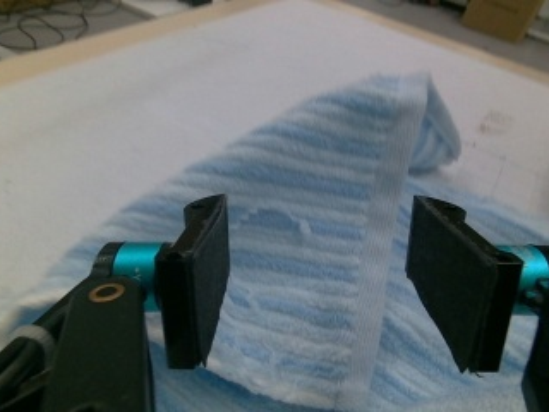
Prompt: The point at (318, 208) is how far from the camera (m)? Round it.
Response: About 0.15 meters.

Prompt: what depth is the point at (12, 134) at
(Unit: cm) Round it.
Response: About 23 centimeters.

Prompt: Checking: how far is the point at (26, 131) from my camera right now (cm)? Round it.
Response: About 23 centimeters.

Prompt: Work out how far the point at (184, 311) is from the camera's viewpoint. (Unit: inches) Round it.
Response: About 3 inches.

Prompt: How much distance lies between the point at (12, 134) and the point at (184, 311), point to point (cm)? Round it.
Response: About 22 centimeters.

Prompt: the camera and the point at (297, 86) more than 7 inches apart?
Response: Yes.

